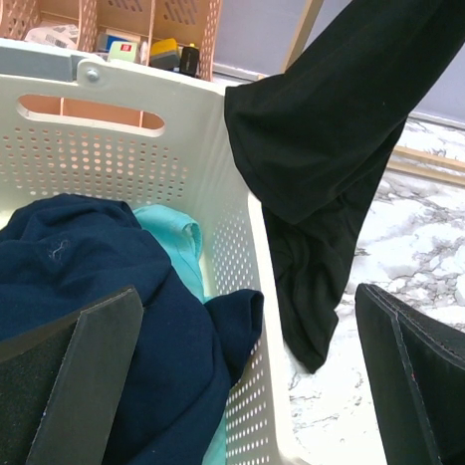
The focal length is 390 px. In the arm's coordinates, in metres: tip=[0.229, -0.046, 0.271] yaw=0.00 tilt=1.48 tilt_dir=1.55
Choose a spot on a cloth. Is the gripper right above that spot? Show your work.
Cloth: at (315, 128)
Spot straight below the gripper: (197, 376)
Error right in the image ~ 0.055 m
Error up in the image ~ 0.155 m
Image right, in the arm's axes = (cos(yaw), sin(yaw)) = (cos(0.00), sin(0.00)) = (1.000, 0.000)
Image up, in the arm's axes = (-sin(yaw), cos(yaw)) = (0.000, 1.000)
Move = error right * image right + error up * image up = 0.055 * (1.000, 0.000) + 0.155 * (0.000, 1.000) = (0.055, 0.155) m
Goal = tip + move = (0.229, -0.046) + (0.055, 0.155) = (0.284, 0.109) m
Distance to move = sqrt(0.055**2 + 0.155**2) = 0.164 m
Lined up (within 0.02 m)? 0.164 >= 0.02, so no
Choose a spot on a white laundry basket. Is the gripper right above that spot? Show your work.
White laundry basket: at (11, 154)
Spot straight below the gripper: (197, 376)
Error right in the image ~ -0.178 m
Error up in the image ~ 0.196 m
Image right, in the arm's axes = (cos(yaw), sin(yaw)) = (cos(0.00), sin(0.00)) = (1.000, 0.000)
Image up, in the arm's axes = (-sin(yaw), cos(yaw)) = (0.000, 1.000)
Move = error right * image right + error up * image up = -0.178 * (1.000, 0.000) + 0.196 * (0.000, 1.000) = (-0.178, 0.196) m
Goal = tip + move = (0.229, -0.046) + (-0.178, 0.196) = (0.051, 0.150) m
Distance to move = sqrt((-0.178)**2 + 0.196**2) = 0.265 m
Lined up (within 0.02 m)? 0.265 >= 0.02, so no
